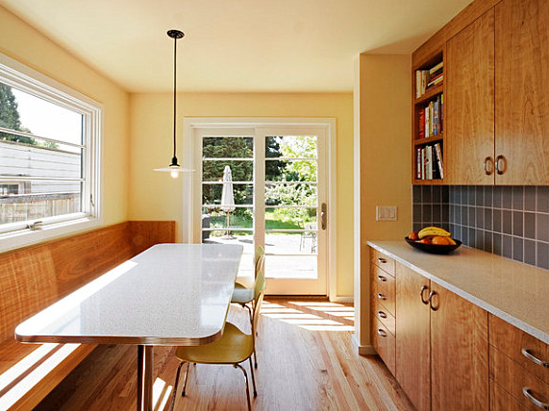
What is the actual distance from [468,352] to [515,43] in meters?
1.45

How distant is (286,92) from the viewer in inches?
145

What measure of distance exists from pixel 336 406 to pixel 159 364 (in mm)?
1293

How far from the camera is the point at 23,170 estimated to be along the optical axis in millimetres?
2256

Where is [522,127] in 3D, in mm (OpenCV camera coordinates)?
(1166, -368, 1578)

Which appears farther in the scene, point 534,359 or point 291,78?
point 291,78

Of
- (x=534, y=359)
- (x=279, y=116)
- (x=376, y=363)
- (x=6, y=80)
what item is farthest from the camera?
(x=279, y=116)

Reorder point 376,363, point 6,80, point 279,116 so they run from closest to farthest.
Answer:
1. point 6,80
2. point 376,363
3. point 279,116

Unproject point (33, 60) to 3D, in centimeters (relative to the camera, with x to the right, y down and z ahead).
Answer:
(-162, -97, 222)

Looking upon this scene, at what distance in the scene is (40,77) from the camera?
7.46 feet

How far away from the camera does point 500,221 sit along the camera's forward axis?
2.10 meters

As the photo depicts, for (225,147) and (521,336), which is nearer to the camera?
(521,336)

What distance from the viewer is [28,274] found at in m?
2.08

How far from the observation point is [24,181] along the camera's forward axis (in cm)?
226

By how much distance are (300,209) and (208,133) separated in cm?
138

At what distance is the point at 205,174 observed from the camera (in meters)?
3.86

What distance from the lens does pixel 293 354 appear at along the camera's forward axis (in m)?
2.59

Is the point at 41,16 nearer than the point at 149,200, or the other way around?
the point at 41,16

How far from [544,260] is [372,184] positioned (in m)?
1.17

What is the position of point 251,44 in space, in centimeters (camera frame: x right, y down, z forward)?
(-17, -120, 248)

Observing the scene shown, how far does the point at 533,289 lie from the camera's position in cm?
140

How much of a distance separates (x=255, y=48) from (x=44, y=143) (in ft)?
5.72

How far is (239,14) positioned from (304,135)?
1.91 metres
